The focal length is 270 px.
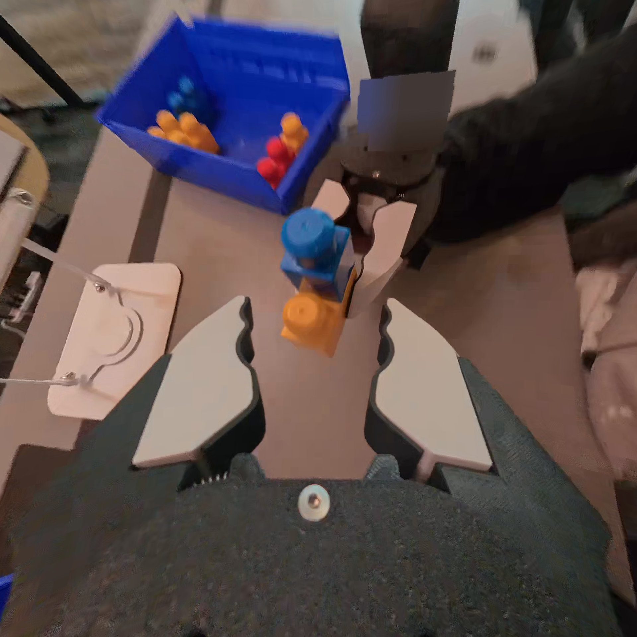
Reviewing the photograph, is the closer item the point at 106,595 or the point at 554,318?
the point at 106,595

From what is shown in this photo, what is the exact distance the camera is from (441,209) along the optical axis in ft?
0.994

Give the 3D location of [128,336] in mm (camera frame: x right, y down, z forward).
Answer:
(-265, 25, 372)

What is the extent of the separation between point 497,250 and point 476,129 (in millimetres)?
140

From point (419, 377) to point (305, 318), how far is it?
0.083 m

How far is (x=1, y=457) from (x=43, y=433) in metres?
0.067

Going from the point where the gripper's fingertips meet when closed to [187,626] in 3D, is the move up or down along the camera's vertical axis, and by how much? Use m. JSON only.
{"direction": "down", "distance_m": 0.051}

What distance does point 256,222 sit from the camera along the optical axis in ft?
1.322

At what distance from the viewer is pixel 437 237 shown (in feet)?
1.096

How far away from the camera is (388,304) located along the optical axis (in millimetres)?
118

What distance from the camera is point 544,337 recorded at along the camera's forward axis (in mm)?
293

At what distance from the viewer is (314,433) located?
0.307m

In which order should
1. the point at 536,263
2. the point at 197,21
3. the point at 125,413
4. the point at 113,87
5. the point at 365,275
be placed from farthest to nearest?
the point at 113,87, the point at 197,21, the point at 536,263, the point at 365,275, the point at 125,413

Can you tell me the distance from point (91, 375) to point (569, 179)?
64.1cm

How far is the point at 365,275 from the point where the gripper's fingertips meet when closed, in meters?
0.059

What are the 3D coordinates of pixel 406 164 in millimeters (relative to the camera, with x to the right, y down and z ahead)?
(63, -111, 193)

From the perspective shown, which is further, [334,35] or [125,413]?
[334,35]

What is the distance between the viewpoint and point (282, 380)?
0.331 m

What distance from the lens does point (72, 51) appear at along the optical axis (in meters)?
1.957

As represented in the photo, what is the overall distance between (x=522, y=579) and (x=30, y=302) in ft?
6.259

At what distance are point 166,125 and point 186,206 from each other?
121 mm

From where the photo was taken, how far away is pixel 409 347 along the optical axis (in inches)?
3.67

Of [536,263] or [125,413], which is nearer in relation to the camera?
[125,413]

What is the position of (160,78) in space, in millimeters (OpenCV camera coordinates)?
(-248, -377, 420)

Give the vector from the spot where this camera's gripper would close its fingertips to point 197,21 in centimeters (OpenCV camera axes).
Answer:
(-17.8, -43.3, 25.4)

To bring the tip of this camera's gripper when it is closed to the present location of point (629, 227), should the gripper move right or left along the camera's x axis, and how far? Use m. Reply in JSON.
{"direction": "right", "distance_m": 0.296}

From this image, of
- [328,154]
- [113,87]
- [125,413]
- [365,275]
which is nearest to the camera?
[125,413]
